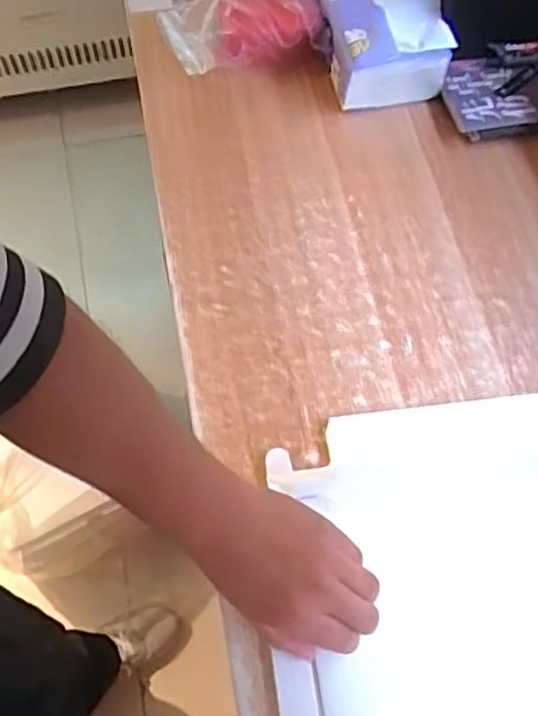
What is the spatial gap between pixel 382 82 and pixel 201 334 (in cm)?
29.1

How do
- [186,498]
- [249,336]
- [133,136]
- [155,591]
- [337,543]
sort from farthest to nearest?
1. [133,136]
2. [155,591]
3. [249,336]
4. [337,543]
5. [186,498]

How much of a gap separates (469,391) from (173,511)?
0.884ft

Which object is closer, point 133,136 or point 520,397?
point 520,397

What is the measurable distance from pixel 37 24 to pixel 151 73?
0.869 metres

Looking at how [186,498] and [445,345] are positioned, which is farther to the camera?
[445,345]

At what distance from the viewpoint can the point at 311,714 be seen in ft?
1.420

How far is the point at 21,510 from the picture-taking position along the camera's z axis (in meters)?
1.005

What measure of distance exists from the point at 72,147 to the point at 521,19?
3.640 ft

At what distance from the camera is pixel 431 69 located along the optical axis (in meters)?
0.622

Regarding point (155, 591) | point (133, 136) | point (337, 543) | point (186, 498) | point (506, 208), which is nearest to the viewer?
point (186, 498)

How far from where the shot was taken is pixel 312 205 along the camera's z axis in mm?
606

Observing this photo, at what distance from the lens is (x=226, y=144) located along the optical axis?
24.93 inches

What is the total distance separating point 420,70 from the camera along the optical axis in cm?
61.9

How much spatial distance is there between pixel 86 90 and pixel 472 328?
1229 mm

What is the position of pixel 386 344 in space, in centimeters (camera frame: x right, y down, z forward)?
(9.5, -1.1, 55.4)

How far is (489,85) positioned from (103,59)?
1026 millimetres

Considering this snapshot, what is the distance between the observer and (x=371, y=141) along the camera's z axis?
2.038ft

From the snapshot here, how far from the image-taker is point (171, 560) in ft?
3.946

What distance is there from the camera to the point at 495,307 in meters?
0.570

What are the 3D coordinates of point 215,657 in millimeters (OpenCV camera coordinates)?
(-92, 512, 1154)

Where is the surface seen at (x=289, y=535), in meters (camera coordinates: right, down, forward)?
(0.012, 0.105, 0.399)
